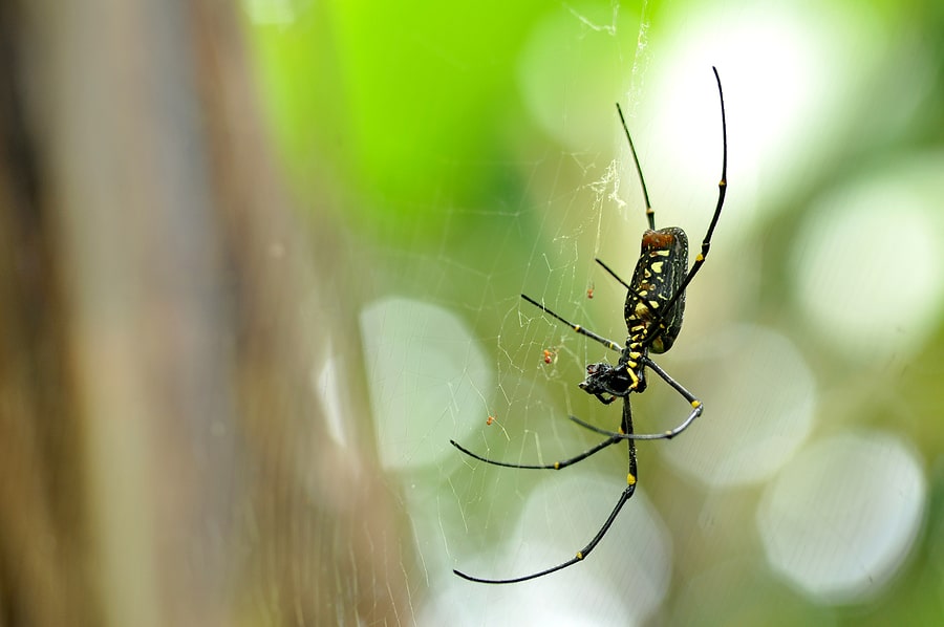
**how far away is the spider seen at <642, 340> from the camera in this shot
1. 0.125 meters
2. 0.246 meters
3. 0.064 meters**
2.

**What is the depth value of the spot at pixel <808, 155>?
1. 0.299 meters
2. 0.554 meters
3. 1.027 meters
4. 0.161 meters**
1.

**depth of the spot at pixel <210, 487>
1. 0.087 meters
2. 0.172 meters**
2.

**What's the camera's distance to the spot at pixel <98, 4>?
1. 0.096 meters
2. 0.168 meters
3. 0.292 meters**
2.

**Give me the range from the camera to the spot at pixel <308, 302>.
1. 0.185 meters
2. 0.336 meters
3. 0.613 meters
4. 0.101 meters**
1.

